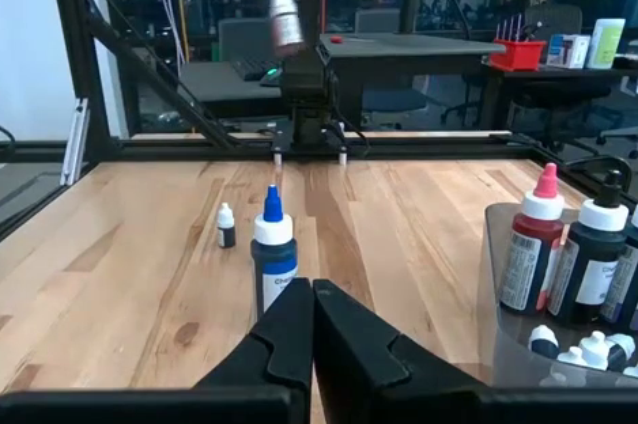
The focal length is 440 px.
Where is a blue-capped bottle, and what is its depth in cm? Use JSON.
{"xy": [272, 245], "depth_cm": 31.0}
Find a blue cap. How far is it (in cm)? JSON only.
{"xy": [272, 214], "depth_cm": 31.0}
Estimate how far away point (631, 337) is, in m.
0.327
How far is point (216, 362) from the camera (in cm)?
32.3
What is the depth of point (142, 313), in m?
0.377
